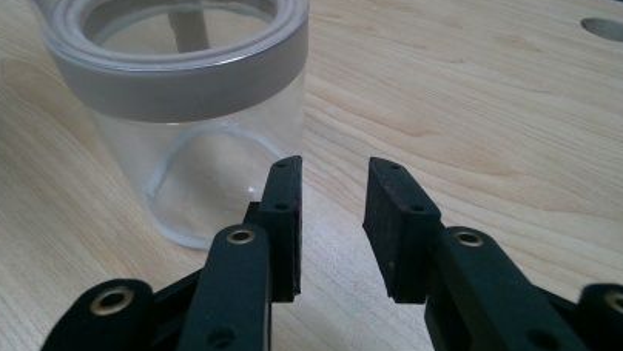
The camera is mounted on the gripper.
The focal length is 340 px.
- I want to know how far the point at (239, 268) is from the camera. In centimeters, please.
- I'd say 6.3 cm.
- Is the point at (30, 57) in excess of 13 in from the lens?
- Nope.
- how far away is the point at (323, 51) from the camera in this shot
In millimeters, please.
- Somewhere near 264 mm.
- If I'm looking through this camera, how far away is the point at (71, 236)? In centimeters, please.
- That's 14.9 cm.
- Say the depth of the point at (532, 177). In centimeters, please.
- 18.7 cm.
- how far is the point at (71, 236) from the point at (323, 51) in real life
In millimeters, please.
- Roughly 207 mm.
